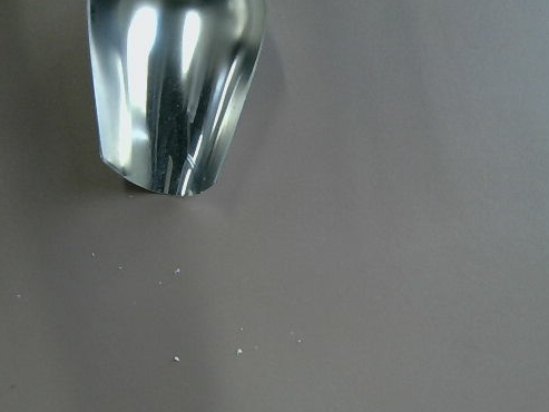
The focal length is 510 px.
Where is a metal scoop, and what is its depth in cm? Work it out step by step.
Pixel: (174, 47)
Edges: (95, 90), (247, 90)
Apparent size = 247 - 95 = 152 px
Actual size ≈ 8.5 cm
Distance = focal length · actual size / apparent size = 510 · 8.5 / 152 = 28.5 cm
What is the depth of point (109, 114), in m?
0.291
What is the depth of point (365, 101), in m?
0.315
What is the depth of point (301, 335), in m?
0.322
